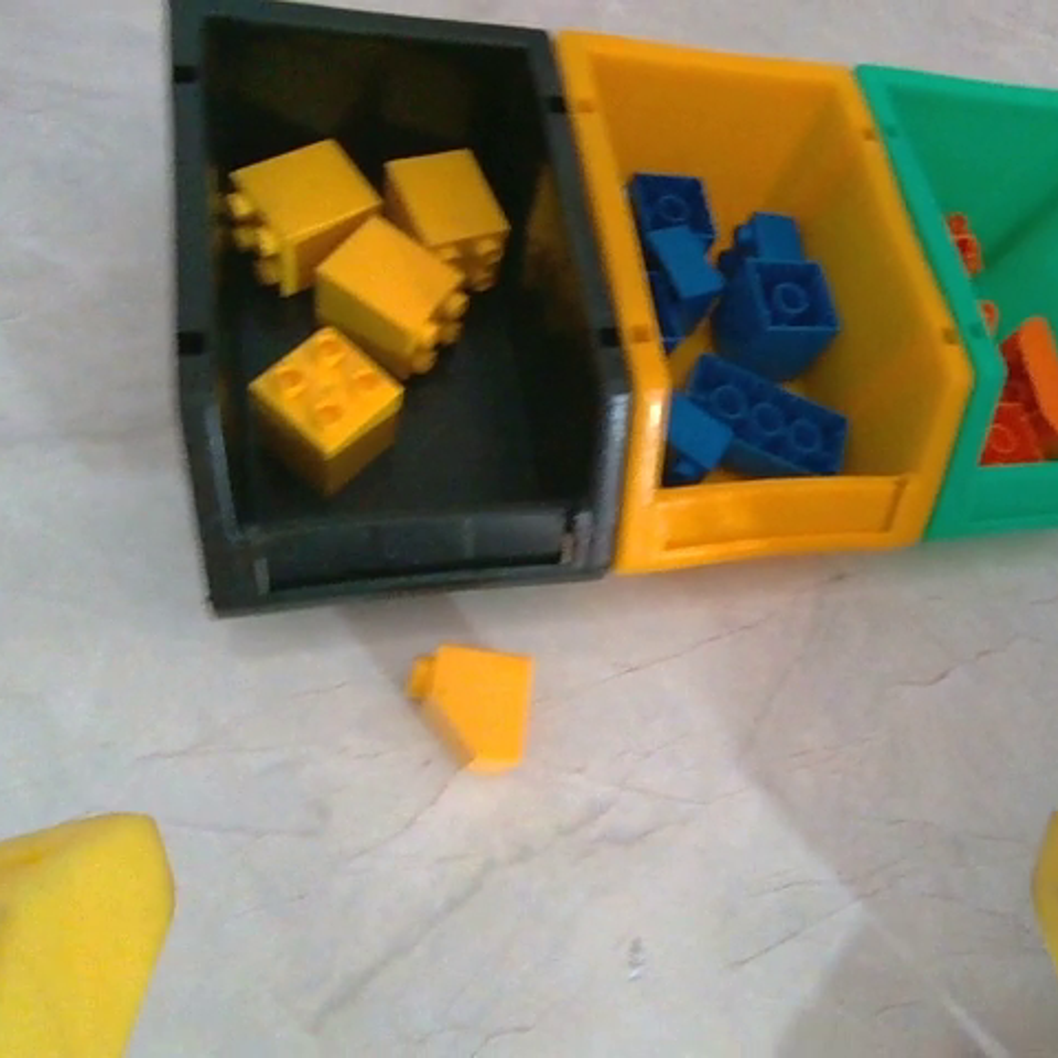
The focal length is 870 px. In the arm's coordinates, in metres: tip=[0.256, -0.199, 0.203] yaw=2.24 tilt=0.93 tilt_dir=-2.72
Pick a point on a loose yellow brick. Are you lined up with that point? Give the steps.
Loose yellow brick: at (474, 702)
Spot straight below the gripper: (405, 905)
Offset right in the image ≈ 0.012 m
Offset up in the image ≈ 0.054 m
Image right, in the arm's axes = (cos(yaw), sin(yaw)) = (cos(2.24), sin(2.24)) = (-0.620, 0.784)
Image up, in the arm's axes = (-sin(yaw), cos(yaw)) = (-0.784, -0.620)
Move = offset right * image right + offset up * image up = 0.012 * (-0.620, 0.784) + 0.054 * (-0.784, -0.620) = (-0.050, -0.024) m
Target = tip + move = (0.256, -0.199) + (-0.050, -0.024) = (0.206, -0.223) m
Length of the move = sqrt((-0.050)^2 + (-0.024)^2) = 0.055 m
Lined up (within 0.02 m)? 0.055 >= 0.02, so no
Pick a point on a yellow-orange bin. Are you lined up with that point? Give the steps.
Yellow-orange bin: at (783, 525)
Spot straight below the gripper: (405, 905)
Offset right in the image ≈ 0.112 m
Offset up in the image ≈ 0.118 m
Image right, in the arm's axes = (cos(yaw), sin(yaw)) = (cos(2.24), sin(2.24)) = (-0.620, 0.784)
Image up, in the arm's axes = (-sin(yaw), cos(yaw)) = (-0.784, -0.620)
Move = offset right * image right + offset up * image up = 0.112 * (-0.620, 0.784) + 0.118 * (-0.784, -0.620) = (-0.162, 0.015) m
Target = tip + move = (0.256, -0.199) + (-0.162, 0.015) = (0.094, -0.184) m
Length of the move = sqrt((-0.162)^2 + 0.015^2) = 0.163 m
Lined up (within 0.02 m)? 0.163 >= 0.02, so no
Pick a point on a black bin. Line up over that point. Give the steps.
Black bin: at (408, 554)
Spot straight below the gripper: (405, 905)
Offset right in the image ≈ -0.010 m
Offset up in the image ≈ 0.095 m
Image right, in the arm's axes = (cos(yaw), sin(yaw)) = (cos(2.24), sin(2.24)) = (-0.620, 0.784)
Image up, in the arm's axes = (-sin(yaw), cos(yaw)) = (-0.784, -0.620)
Move = offset right * image right + offset up * image up = -0.010 * (-0.620, 0.784) + 0.095 * (-0.784, -0.620) = (-0.068, -0.067) m
Target = tip + move = (0.256, -0.199) + (-0.068, -0.067) = (0.188, -0.266) m
Length of the move = sqrt((-0.068)^2 + (-0.067)^2) = 0.095 m
Lined up before moving (within 0.02 m)? 0.095 >= 0.02, so no
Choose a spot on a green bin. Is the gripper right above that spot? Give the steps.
Green bin: at (1048, 497)
Spot straight below the gripper: (405, 905)
Offset right in the image ≈ 0.225 m
Offset up in the image ≈ 0.142 m
Image right, in the arm's axes = (cos(yaw), sin(yaw)) = (cos(2.24), sin(2.24)) = (-0.620, 0.784)
Image up, in the arm's axes = (-sin(yaw), cos(yaw)) = (-0.784, -0.620)
Move = offset right * image right + offset up * image up = 0.225 * (-0.620, 0.784) + 0.142 * (-0.784, -0.620) = (-0.251, 0.088) m
Target = tip + move = (0.256, -0.199) + (-0.251, 0.088) = (0.005, -0.111) m
Length of the move = sqrt((-0.251)^2 + 0.088^2) = 0.266 m
Lined up (within 0.02 m)? 0.266 >= 0.02, so no
